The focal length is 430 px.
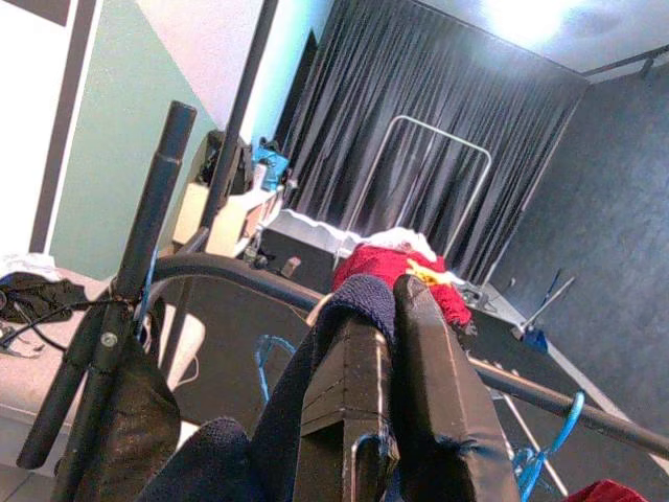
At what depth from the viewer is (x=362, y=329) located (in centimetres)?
7.0

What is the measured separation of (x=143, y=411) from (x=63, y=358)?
2.81 inches

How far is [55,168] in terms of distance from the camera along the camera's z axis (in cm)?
104.3

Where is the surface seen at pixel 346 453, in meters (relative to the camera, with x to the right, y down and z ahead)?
(0.001, 0.026, 0.054)

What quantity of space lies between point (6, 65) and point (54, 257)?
0.53 metres

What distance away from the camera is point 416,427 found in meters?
0.06

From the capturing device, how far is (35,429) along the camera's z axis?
1.032 ft

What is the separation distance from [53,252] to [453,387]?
1.39 m

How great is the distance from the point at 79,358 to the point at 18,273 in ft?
2.97

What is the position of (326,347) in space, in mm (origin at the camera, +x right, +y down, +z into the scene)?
(-2, 18, 75)

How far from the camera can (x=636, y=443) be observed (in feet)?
1.26

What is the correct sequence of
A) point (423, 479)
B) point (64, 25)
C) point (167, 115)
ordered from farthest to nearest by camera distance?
1. point (64, 25)
2. point (167, 115)
3. point (423, 479)

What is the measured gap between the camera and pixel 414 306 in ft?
0.26

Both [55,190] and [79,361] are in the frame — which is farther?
[55,190]

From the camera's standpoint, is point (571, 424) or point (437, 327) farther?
point (571, 424)

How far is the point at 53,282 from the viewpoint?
1.05m

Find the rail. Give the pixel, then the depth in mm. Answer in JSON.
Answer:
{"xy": [544, 392], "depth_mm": 385}

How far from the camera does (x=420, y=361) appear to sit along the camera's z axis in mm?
66
